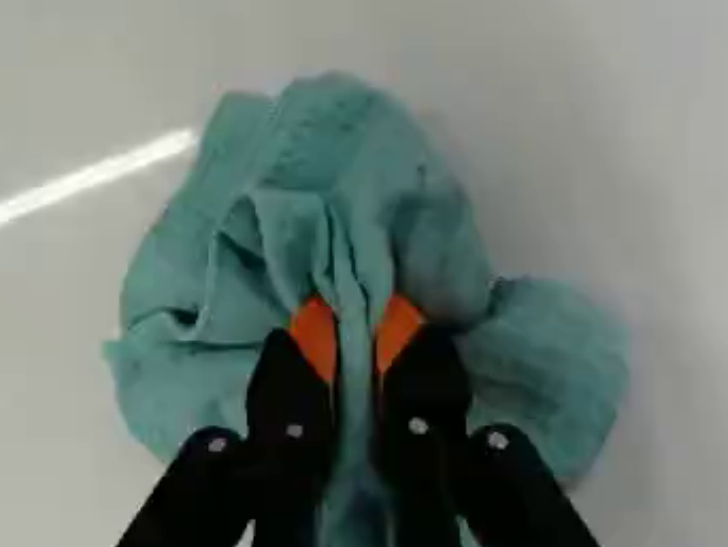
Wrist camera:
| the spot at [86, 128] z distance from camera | 9.6 inches |
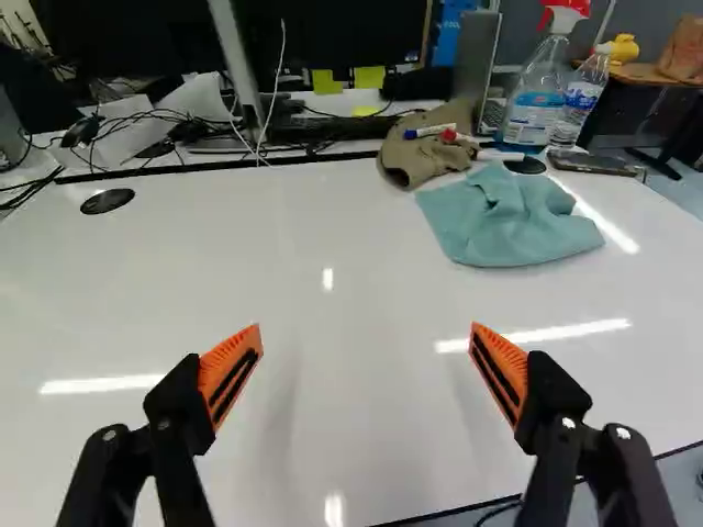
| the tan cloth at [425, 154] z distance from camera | 21.3 inches |
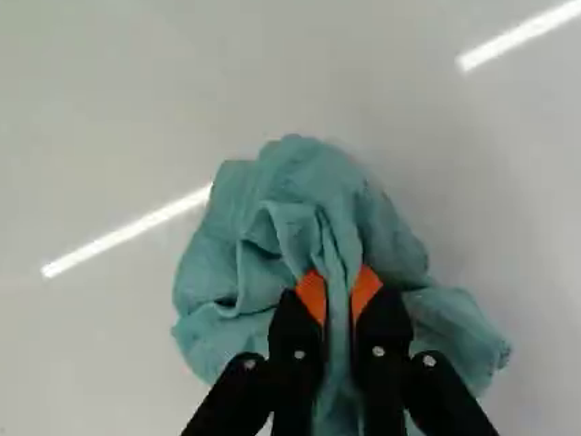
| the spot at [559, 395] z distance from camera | 6.5 inches |
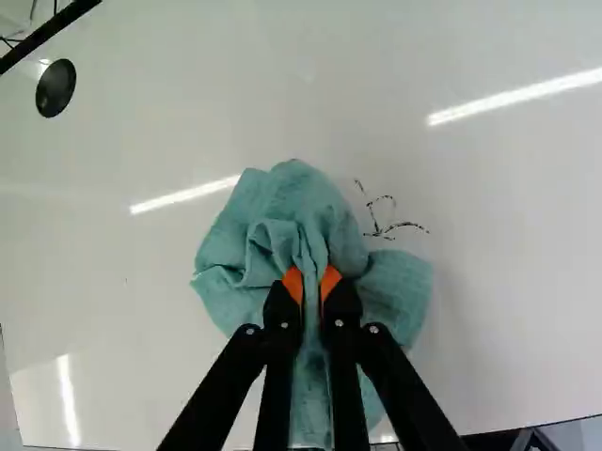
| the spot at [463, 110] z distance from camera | 7.6 inches |
